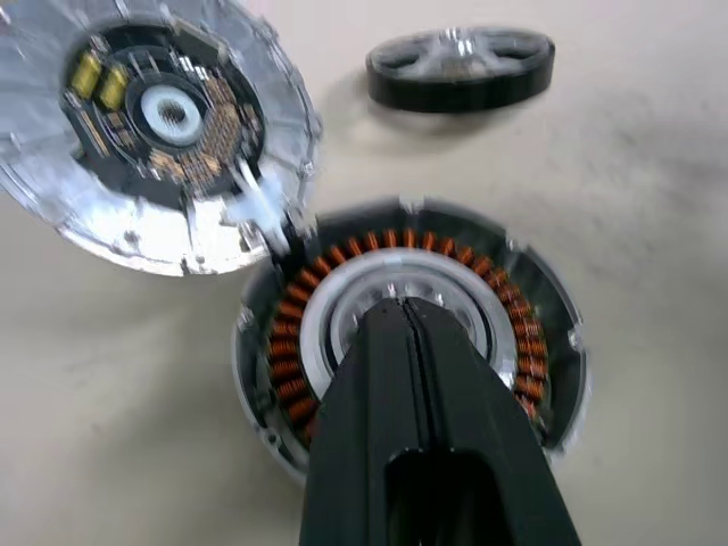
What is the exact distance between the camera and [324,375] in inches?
4.41

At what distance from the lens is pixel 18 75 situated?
0.10 meters

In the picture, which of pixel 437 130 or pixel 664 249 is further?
pixel 437 130

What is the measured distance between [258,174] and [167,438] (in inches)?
3.05

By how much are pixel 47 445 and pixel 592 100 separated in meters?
0.26

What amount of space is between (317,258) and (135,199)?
0.05 metres

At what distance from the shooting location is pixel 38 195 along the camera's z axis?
0.09 meters

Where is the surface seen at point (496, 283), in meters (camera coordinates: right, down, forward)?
(0.037, 0.002, 0.129)

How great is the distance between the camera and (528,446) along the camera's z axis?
0.06m

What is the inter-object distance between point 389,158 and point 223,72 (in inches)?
3.20

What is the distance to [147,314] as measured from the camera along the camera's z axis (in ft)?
0.46

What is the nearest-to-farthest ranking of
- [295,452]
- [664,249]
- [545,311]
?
[295,452] < [545,311] < [664,249]

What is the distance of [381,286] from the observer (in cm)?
12.7

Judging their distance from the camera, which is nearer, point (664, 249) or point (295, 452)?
point (295, 452)

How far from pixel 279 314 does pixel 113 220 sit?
4.7cm

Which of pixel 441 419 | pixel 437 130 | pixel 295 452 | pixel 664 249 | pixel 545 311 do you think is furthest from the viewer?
pixel 437 130

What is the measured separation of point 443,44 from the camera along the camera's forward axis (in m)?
0.19

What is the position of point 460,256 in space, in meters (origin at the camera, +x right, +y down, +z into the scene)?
(0.028, -0.006, 0.134)

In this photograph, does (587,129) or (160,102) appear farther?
(587,129)

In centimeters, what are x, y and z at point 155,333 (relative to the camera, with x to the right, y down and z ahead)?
(-6.6, 1.8, 13.8)

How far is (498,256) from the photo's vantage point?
0.14 metres

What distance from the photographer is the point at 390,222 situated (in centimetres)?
14.0
